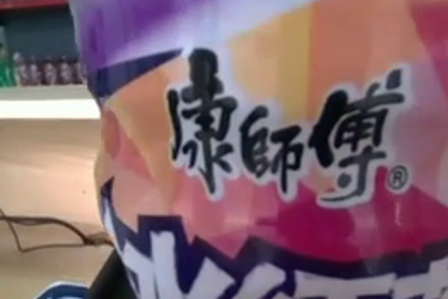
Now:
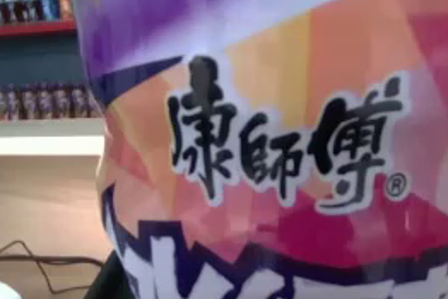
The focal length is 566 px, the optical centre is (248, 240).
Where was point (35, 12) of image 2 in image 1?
out of view
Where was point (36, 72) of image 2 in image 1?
[59, 44]
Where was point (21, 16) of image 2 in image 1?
out of view
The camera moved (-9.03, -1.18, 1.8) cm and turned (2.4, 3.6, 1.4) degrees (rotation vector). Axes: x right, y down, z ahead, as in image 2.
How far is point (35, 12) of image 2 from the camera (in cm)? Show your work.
Same point in image 1: out of view, so can't triangulate
Estimated depth ~ 208.7 cm
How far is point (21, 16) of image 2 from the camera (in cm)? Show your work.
Same point in image 1: out of view, so can't triangulate
Estimated depth ~ 209.8 cm
